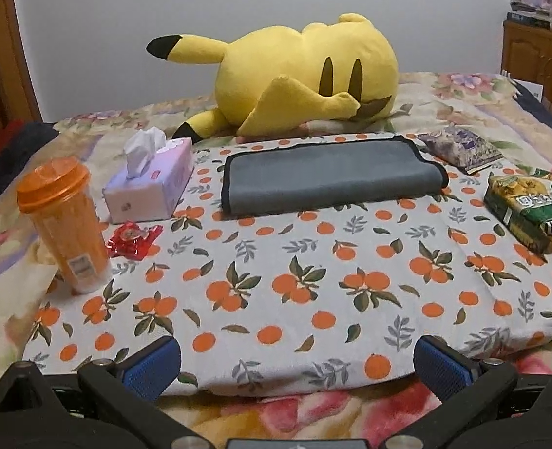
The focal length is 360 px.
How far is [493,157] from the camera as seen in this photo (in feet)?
1.776

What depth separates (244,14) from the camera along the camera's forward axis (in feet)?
5.013

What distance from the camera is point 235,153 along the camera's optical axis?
24.93 inches

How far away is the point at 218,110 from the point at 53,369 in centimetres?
63.7

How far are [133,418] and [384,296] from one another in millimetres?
288

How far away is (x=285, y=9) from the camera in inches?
59.87

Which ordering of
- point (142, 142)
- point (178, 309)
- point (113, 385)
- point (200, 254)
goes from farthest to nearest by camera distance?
point (142, 142), point (200, 254), point (178, 309), point (113, 385)

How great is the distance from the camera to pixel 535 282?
30.9 centimetres

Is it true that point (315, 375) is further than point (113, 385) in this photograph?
Yes

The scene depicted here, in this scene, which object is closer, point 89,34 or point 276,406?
point 276,406

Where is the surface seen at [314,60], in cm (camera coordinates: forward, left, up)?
(68.5, -7.5, 33.6)

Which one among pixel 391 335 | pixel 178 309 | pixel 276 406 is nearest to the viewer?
pixel 276 406

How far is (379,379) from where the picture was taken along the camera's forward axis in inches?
10.02

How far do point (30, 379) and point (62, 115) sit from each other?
2098mm

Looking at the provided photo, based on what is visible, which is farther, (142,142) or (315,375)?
(142,142)

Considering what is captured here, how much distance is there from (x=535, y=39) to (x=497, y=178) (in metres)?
1.593

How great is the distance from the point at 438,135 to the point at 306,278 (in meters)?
0.383

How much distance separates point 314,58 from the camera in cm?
68.5

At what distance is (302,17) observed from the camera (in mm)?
1551

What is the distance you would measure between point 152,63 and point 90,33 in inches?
15.35

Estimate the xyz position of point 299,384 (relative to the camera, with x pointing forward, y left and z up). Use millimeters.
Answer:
(263, -18, -124)

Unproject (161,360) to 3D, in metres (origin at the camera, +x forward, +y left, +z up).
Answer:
(0.123, 0.043, -0.049)

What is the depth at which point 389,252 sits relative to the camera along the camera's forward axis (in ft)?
1.225
